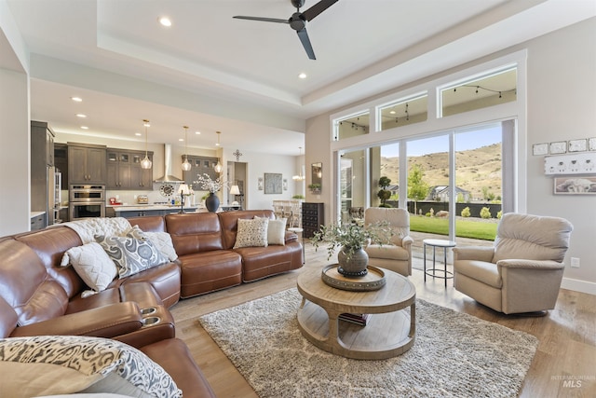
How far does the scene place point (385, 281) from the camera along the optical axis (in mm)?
2193

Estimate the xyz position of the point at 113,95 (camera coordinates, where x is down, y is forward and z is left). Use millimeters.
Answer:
(-1770, 4281, 3165)

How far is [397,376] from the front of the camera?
1.70 meters

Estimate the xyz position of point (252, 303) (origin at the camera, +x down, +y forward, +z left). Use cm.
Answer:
(116, 279, 50)

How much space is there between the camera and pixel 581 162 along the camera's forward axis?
3031 mm

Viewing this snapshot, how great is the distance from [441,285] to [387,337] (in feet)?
5.86

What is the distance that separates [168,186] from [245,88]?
5168 mm

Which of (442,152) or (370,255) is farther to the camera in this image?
(442,152)

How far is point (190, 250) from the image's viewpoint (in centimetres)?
339

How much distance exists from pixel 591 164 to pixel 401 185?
8.12 feet

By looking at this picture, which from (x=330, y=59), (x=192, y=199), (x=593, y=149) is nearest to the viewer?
(x=593, y=149)

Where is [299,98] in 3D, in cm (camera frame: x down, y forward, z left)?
(-234, 581, -3)

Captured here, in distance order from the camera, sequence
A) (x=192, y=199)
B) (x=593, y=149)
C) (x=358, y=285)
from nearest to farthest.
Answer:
(x=358, y=285)
(x=593, y=149)
(x=192, y=199)

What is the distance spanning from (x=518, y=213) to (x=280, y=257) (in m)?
3.17

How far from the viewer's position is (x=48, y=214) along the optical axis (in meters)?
4.67

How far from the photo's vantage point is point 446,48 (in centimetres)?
354

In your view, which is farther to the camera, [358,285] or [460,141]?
[460,141]

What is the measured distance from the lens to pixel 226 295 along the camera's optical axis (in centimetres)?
306

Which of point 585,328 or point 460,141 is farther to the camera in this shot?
point 460,141

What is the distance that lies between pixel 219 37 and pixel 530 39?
4.26 meters

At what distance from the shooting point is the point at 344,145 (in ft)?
19.6

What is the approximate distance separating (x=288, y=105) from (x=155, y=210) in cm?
399

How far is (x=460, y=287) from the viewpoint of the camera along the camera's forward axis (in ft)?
9.46
